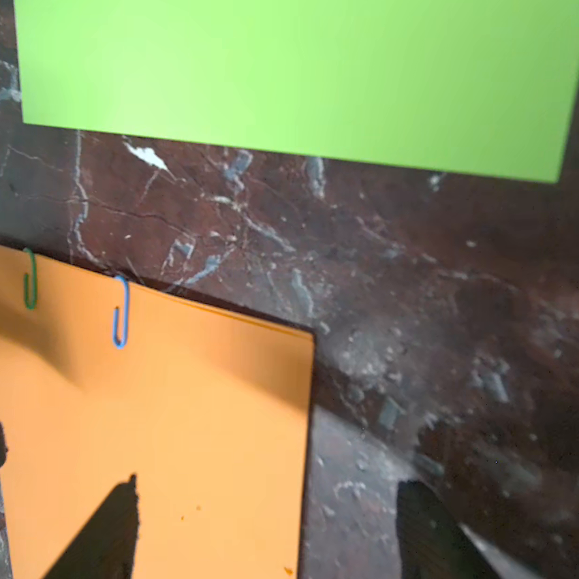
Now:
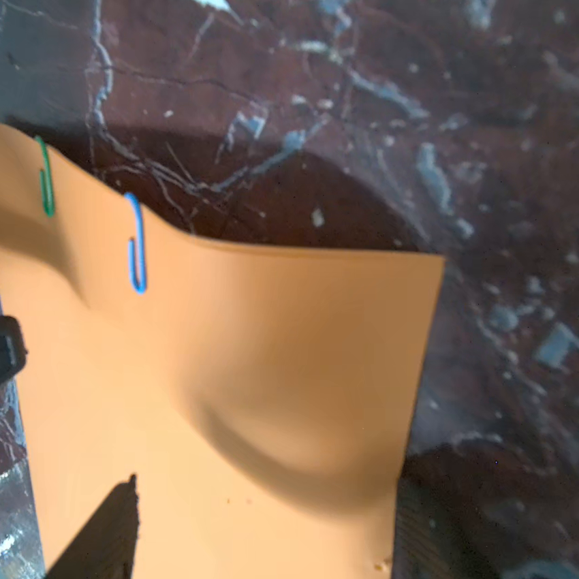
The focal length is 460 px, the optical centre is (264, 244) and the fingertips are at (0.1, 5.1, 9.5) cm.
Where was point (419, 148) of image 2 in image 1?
[292, 271]
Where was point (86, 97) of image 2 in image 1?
[68, 220]
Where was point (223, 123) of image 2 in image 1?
[165, 246]
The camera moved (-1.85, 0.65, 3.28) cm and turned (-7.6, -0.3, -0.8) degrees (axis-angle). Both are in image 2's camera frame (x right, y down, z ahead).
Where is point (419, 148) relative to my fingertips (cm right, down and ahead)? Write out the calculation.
Same point in image 1: (292, 271)
Lens distortion: small
With the camera's turn undone = (292, 271) rotated by (7.6, 0.3, 0.8) degrees = (294, 210)
Shift in x = 294 - 419 = -125 px
Pixels from centre = 294 - 264 = 30 px
Depth = (focal length × move right - pixels from centre × move ahead) / shift = (460 × (-1.85) - 30 × 3.28) / (-125) = (-851 - 98.4) / (-125) = -949.4 / (-125) = 7.6 cm
Right of the camera = (x - centre x) × depth / focal length = (419 - 264) × 7.6 / 460 = 2.6 cm
Down from the camera = (y - centre y) × depth / focal length = (148 - 244) × 7.6 / 460 = -1.6 cm
Offset = (right, down, depth) - fingertips = (2.6, -1.6, 7.6) - (0.1, 5.1, 9.5) = (2.5, -6.7, -1.9) cm
Between the fingers? no
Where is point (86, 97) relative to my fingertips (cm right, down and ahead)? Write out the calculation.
Same point in image 1: (68, 220)
Lens distortion: small, but non-square pixels can throw off triangulation
Depth by eye ≈ 11.6 cm
Right of the camera ≈ -4.5 cm
Down from the camera ≈ -3.5 cm
Offset = (right, down, depth) - fingertips = (-4.5, -3.5, 11.6) - (0.1, 5.1, 9.5) = (-4.6, -8.6, 2.1) cm
Between the fingers? no
